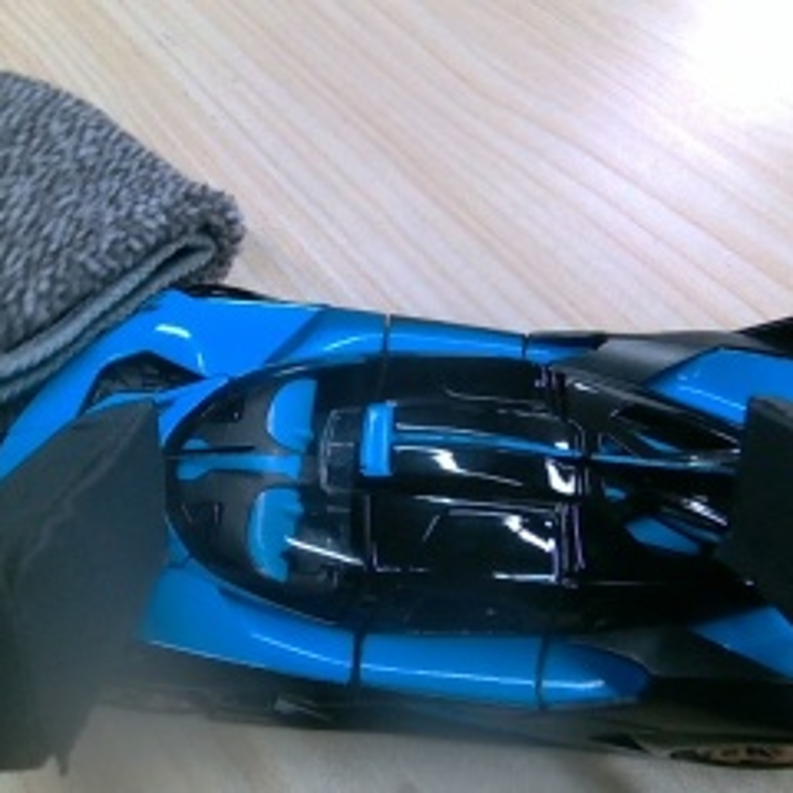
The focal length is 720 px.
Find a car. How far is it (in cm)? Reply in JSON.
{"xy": [447, 487], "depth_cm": 9.8}
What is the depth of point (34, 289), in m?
0.118
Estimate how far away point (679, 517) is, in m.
0.100
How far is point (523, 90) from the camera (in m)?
0.205
